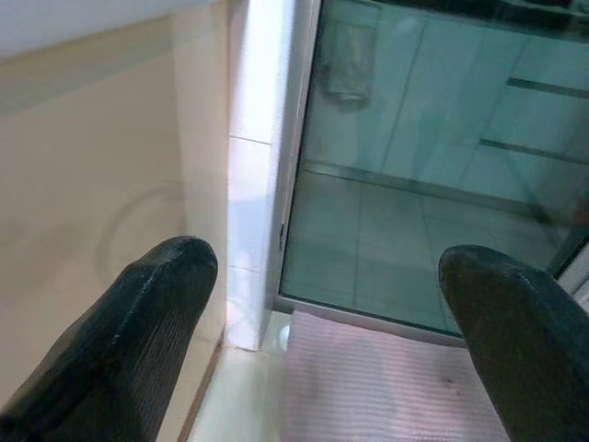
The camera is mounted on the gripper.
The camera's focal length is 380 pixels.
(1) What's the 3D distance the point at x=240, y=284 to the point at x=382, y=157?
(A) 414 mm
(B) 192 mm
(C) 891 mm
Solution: A
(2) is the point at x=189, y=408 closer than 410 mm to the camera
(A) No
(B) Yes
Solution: A
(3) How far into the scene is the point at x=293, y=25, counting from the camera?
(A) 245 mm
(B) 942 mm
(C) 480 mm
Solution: C
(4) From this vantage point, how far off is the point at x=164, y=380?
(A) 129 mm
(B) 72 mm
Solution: B
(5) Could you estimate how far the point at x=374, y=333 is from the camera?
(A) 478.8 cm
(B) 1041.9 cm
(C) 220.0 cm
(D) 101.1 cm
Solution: D
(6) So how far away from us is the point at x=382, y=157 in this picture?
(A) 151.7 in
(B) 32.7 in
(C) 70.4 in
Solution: B
